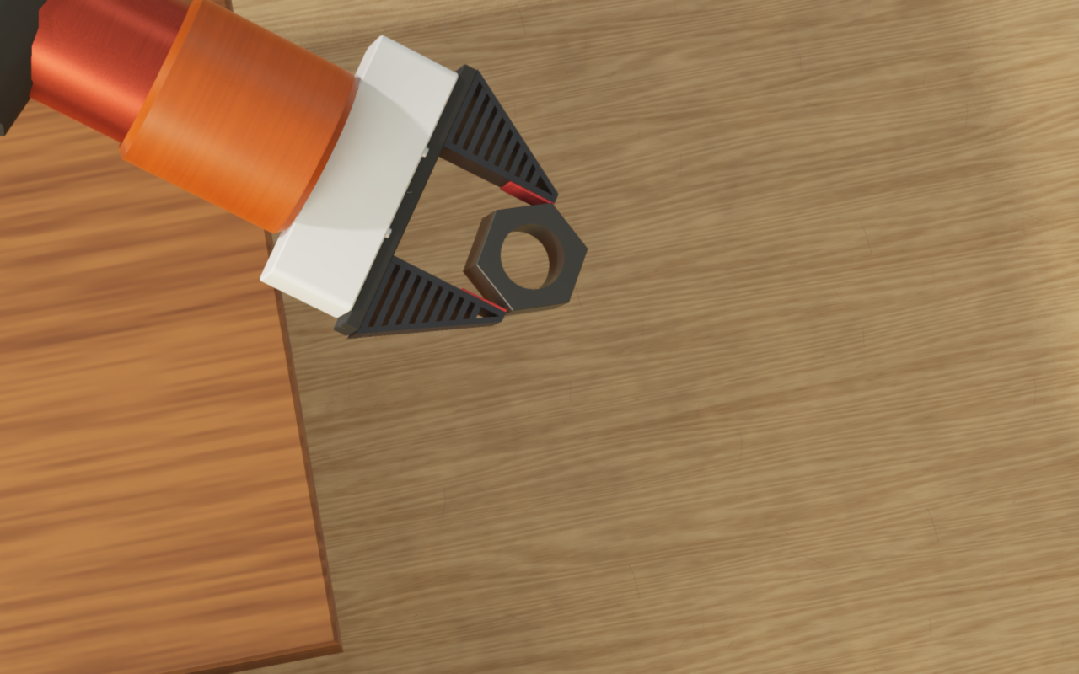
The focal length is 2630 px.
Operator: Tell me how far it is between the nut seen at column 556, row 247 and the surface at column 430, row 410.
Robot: 96 cm.
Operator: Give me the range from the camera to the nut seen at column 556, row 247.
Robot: 100 cm.
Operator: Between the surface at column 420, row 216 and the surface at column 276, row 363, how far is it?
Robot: 73 cm.
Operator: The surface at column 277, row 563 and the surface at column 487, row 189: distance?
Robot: 79 cm.
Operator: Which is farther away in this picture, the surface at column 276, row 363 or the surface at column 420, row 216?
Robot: The surface at column 420, row 216.
